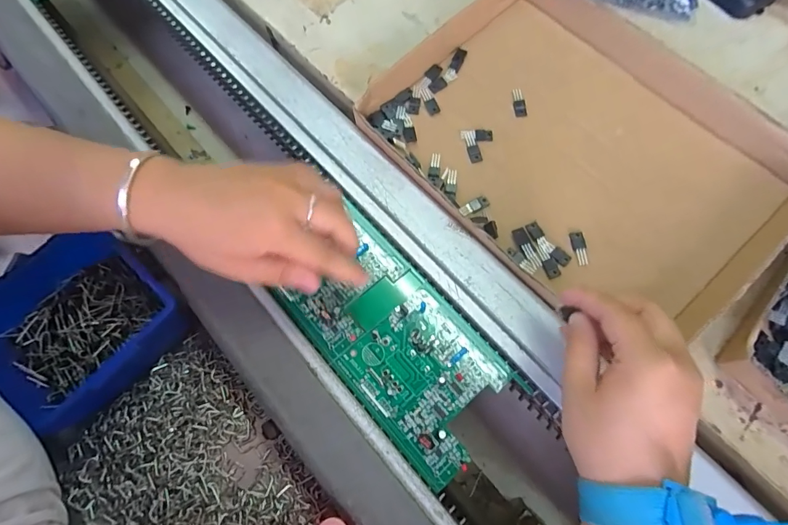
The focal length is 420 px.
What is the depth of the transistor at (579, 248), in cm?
34.2
